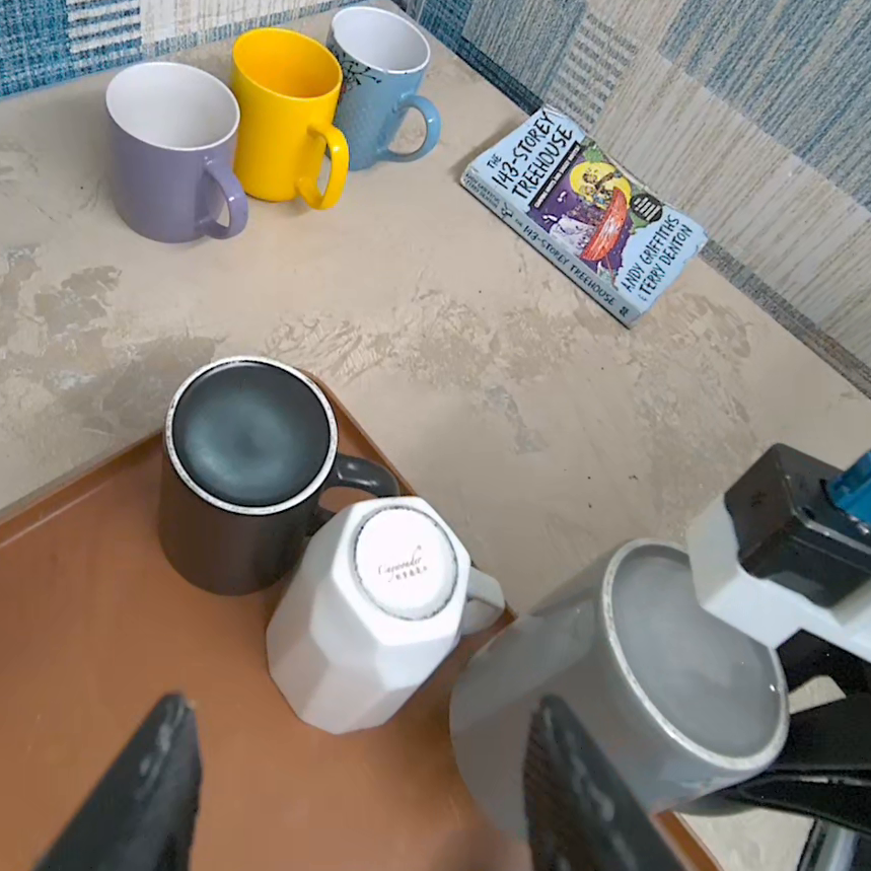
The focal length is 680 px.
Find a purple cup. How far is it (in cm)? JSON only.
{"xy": [173, 105], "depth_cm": 49.4}
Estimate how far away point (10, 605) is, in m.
0.339
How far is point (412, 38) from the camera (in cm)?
55.4
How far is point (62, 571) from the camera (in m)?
0.354
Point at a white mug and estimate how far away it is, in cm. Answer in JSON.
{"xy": [389, 591], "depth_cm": 27.7}
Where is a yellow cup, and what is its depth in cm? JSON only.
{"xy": [275, 127], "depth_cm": 49.2}
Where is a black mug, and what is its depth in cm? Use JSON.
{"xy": [255, 460], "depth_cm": 31.0}
